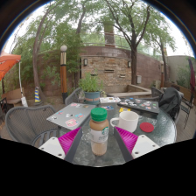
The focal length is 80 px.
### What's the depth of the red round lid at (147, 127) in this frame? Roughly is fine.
32 centimeters from the camera.

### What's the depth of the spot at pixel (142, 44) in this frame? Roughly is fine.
356 centimeters from the camera.

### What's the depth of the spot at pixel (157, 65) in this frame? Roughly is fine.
431 centimeters from the camera.

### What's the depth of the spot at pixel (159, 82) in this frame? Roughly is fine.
436 centimeters from the camera.

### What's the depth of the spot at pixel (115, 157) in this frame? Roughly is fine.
20 centimeters from the camera.

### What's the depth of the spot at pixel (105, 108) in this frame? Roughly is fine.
59 centimeters from the camera.

